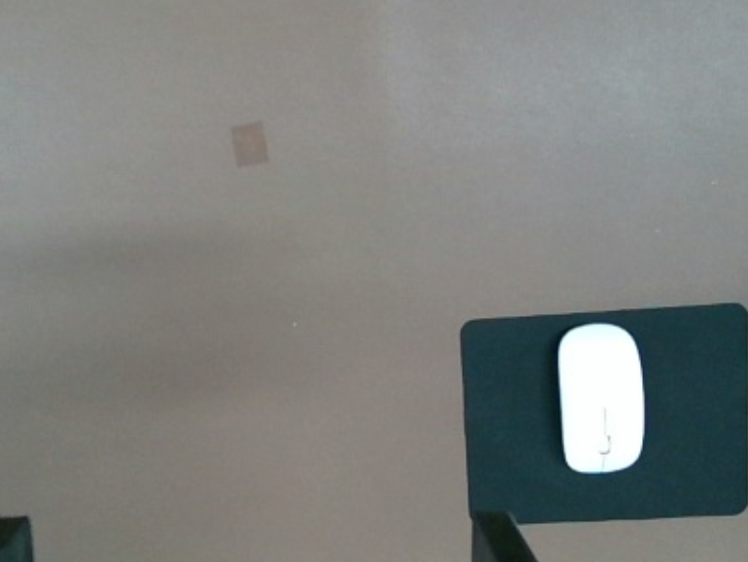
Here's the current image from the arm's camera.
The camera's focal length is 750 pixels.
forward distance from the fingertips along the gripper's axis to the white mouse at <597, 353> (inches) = 14.3
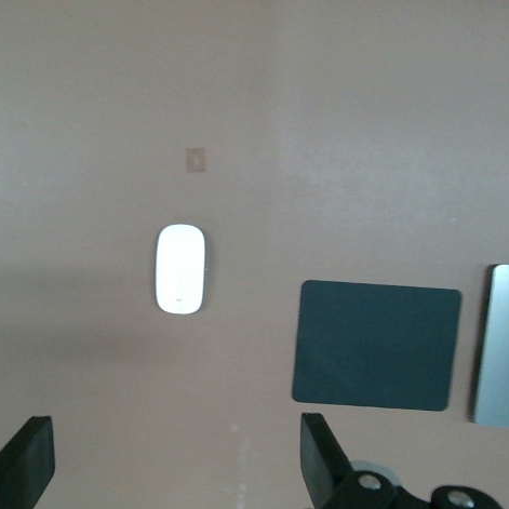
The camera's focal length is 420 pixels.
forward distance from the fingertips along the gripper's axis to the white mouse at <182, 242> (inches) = 14.3
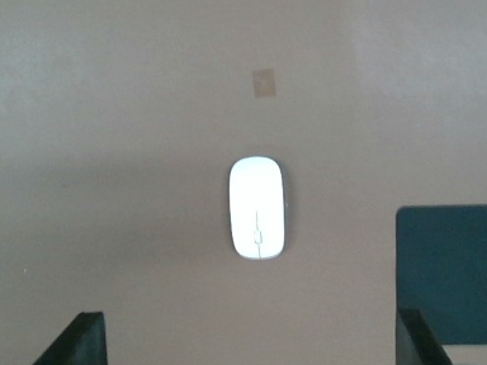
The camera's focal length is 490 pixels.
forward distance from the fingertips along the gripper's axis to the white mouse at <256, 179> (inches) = 14.8
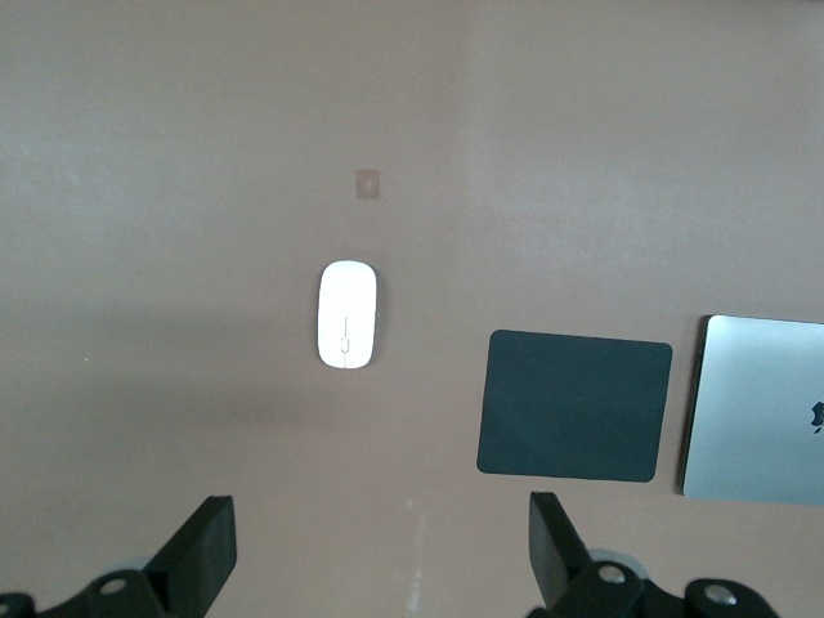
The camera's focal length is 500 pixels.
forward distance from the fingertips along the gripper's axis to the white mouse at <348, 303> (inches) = 14.1
